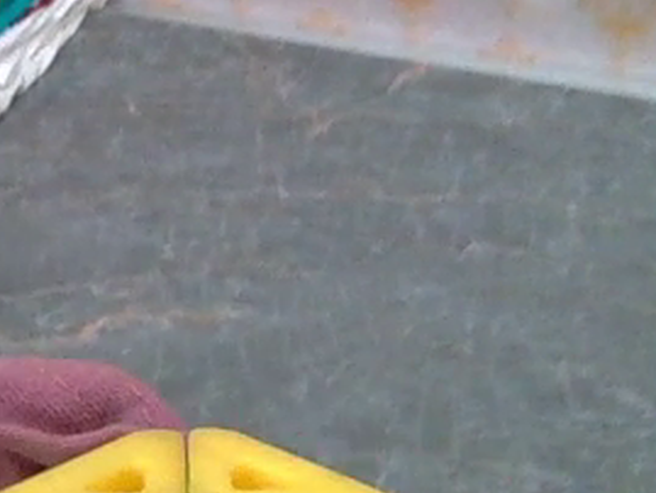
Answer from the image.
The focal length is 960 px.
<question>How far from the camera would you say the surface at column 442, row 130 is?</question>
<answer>0.620 m.</answer>
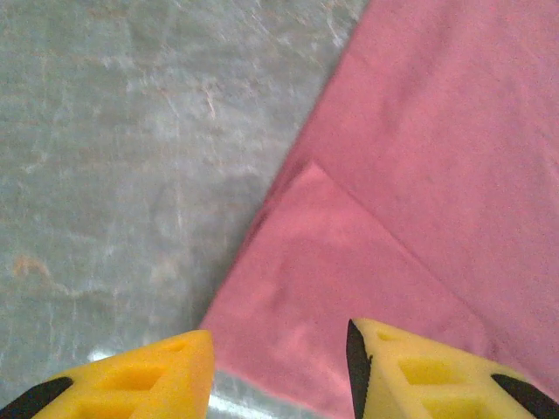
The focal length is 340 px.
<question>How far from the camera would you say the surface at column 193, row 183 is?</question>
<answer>0.200 m.</answer>
